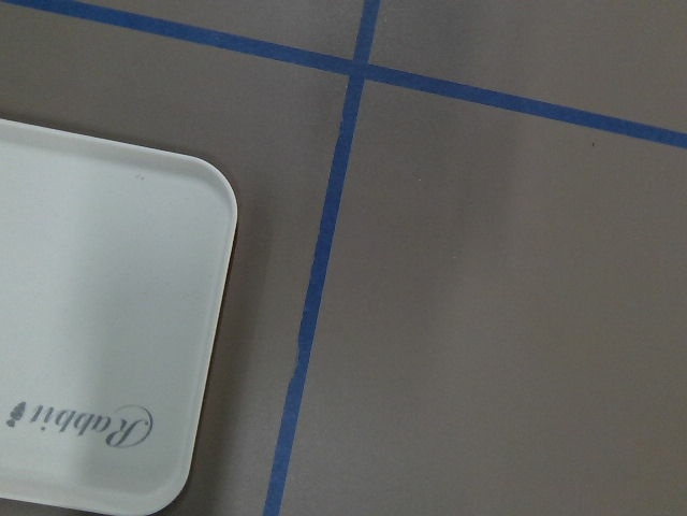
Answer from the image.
Looking through the camera, point column 64, row 374 is about 310 millimetres away.
The distance from the camera to point column 519, row 153 is 331 millimetres.
The actual distance between point column 64, row 374 and point column 335, row 331 is close to 172 millimetres.
The distance of point column 626, row 384 from point column 177, row 416 is about 299 millimetres.
The range from the camera to point column 177, row 416 is 314 millimetres.
